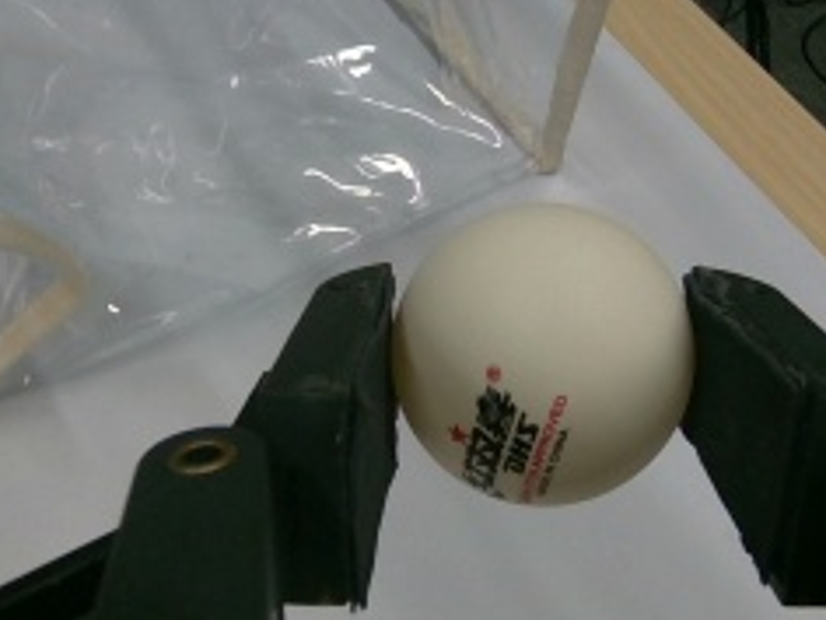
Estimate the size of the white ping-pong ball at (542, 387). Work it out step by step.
True size ≈ 3.2 cm
Edges: (542, 204), (542, 502)
Size in pixels = 502 - 204 = 298 px
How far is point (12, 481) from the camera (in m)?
0.227
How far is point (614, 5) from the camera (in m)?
0.442
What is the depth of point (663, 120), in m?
0.374
